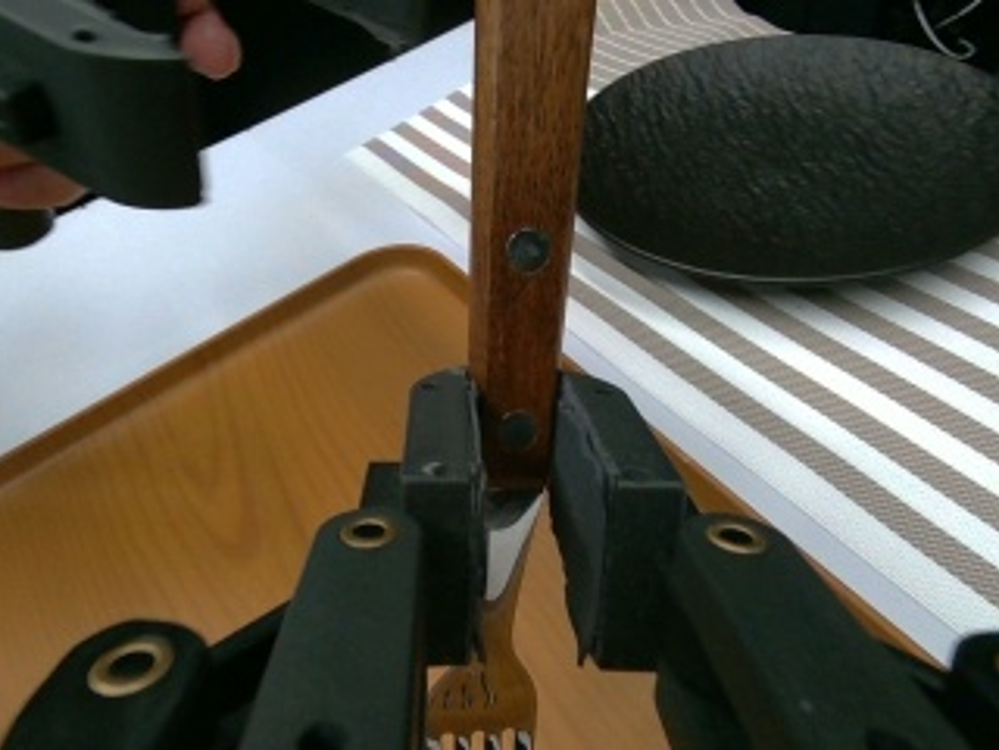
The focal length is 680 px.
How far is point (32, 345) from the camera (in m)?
0.375
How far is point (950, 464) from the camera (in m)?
0.225
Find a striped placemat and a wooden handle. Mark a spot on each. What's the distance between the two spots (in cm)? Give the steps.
Striped placemat: at (891, 404), depth ≈ 24.5 cm
Wooden handle: at (535, 32), depth ≈ 7.5 cm
Offset across the image ≈ 15.9 cm
Depth offset = 24.5 − 7.5 = 17.0 cm
Total distance = √(offset across the image² + depth offset²) = √(15.9² + 17.0²) = 23.3 cm
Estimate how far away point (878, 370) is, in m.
0.255
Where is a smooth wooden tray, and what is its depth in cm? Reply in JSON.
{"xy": [145, 517], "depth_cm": 27.4}
